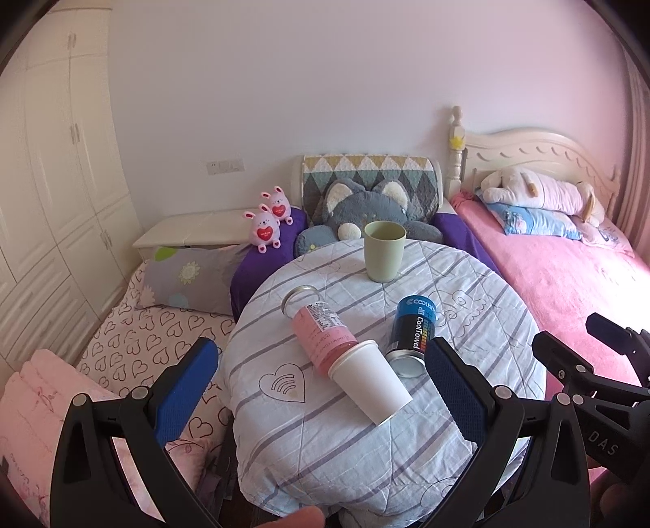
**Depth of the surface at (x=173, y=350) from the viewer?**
About 860 mm from the camera.

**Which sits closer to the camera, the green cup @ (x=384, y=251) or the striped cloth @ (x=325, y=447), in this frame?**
The striped cloth is in front.

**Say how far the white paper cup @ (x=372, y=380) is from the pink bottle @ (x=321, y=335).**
They're about 88 mm apart.

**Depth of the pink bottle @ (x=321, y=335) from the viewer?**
I'd estimate 311 mm.

